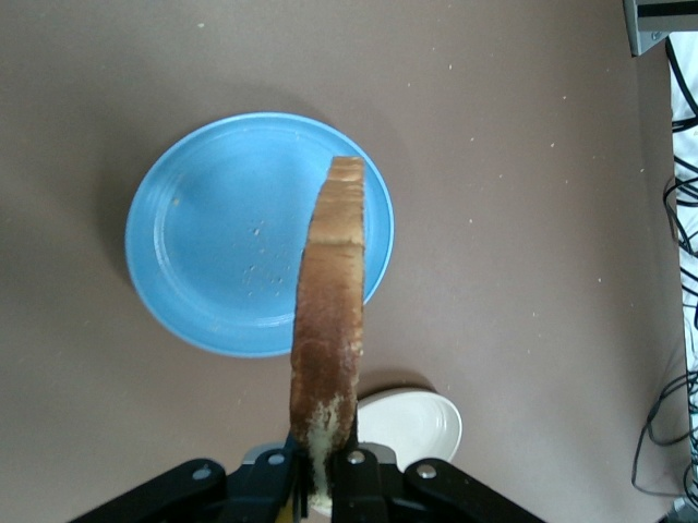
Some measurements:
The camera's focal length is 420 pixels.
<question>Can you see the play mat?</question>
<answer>No</answer>
<question>Locate the blue plate and estimate the distance from the camera (mm).</question>
<answer>(219, 240), 322 mm</answer>
<question>Next, the distance between the spot at pixel (80, 476) and the slice located at (332, 316). Answer in mm.</question>
<answer>409</answer>
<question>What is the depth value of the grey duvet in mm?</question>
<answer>Grey duvet not visible</answer>
<question>Give me the direct distance from the spot at pixel (251, 305) to the spot at pixel (588, 354). Answer in mm.</question>
<answer>483</answer>
<question>What distance is the spot at pixel (527, 460) from the camera at in mm?</question>
<answer>665</answer>
